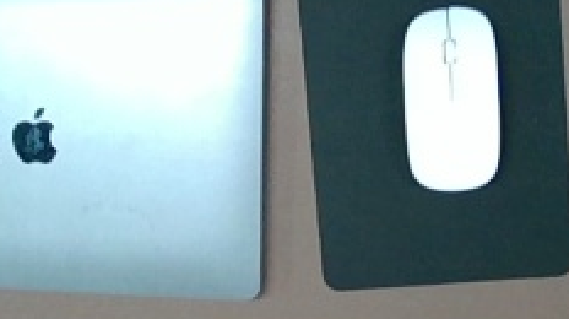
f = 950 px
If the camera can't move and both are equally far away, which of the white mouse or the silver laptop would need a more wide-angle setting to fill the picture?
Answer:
The silver laptop
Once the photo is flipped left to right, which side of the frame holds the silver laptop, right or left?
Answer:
Right
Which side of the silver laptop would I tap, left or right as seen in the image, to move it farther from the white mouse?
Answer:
Right
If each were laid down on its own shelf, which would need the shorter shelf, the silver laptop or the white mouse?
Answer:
The white mouse
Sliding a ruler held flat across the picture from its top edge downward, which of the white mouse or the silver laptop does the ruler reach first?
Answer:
The white mouse
